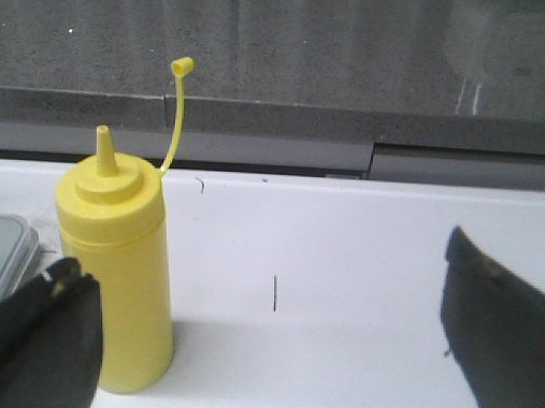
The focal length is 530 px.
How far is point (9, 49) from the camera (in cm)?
61.5
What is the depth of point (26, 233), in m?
0.454
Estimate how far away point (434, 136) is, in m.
0.556
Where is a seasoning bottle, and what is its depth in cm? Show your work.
Location: (111, 201)
Endpoints: (58, 218), (164, 225)
Span in pixels = sqrt((164 - 58)^2 + (225 - 218)^2) = 106 px
Actual span ≈ 6.0 cm
Depth = focal length * actual span / span in pixels = 530 * 6.0 / 106 = 30.0 cm
